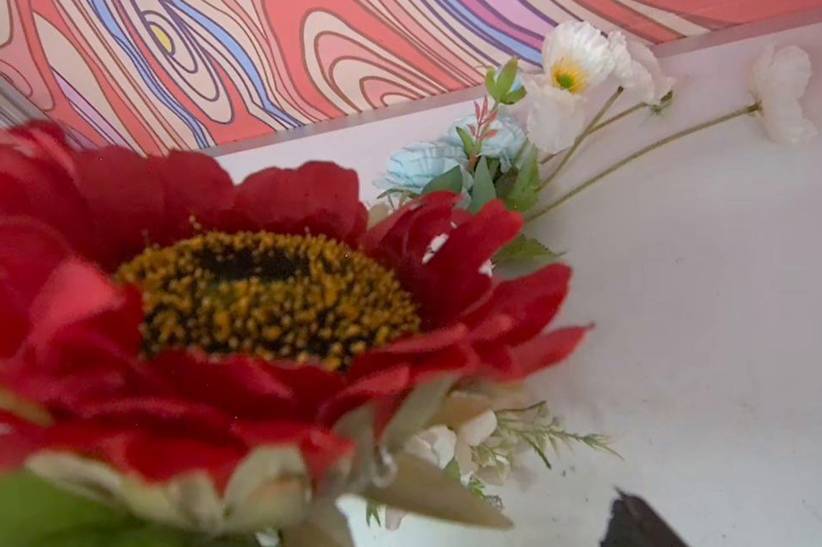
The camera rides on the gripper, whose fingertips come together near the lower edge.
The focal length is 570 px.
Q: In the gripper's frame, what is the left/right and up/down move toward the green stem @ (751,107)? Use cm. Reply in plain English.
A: Aligning the claw with the green stem @ (751,107) in the tool frame takes 23.5 centimetres to the right and 2.6 centimetres down.
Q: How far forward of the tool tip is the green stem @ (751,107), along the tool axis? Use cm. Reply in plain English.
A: The fingertips would draw level with the green stem @ (751,107) after a forward move of 29.0 centimetres.
